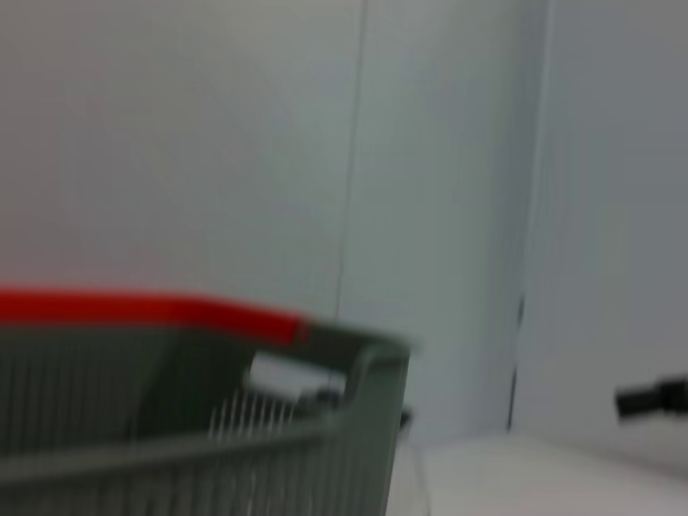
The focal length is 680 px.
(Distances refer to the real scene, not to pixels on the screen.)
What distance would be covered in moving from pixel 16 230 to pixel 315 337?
22.3 cm

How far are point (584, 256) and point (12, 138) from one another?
2.443 feet

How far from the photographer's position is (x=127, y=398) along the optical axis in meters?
0.525

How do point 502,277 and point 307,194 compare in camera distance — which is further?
point 502,277

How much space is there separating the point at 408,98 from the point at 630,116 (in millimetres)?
345

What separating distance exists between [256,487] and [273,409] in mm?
197

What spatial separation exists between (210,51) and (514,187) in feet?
1.722

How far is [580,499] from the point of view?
0.733 meters

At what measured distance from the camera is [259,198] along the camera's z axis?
630 mm

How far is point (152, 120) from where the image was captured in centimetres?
54.5

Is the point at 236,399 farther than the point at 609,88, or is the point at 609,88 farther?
the point at 609,88

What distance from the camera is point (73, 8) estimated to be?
49.1 cm

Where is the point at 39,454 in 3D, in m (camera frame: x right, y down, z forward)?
(-0.217, 0.140, 0.484)

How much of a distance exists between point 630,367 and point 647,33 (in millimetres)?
445

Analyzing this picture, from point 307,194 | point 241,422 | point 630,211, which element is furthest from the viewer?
point 630,211

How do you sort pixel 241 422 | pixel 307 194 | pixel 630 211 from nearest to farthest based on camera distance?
pixel 241 422 < pixel 307 194 < pixel 630 211

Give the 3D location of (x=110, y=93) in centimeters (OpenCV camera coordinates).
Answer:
(-17.7, -12.5, 51.7)

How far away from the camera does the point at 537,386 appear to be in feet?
3.226

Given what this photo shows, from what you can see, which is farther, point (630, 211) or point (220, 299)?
point (630, 211)

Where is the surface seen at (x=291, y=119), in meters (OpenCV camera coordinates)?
(-0.050, -0.133, 0.651)

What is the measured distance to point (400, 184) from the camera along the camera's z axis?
0.777m

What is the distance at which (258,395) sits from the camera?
0.512m

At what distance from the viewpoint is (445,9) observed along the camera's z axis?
2.660 ft
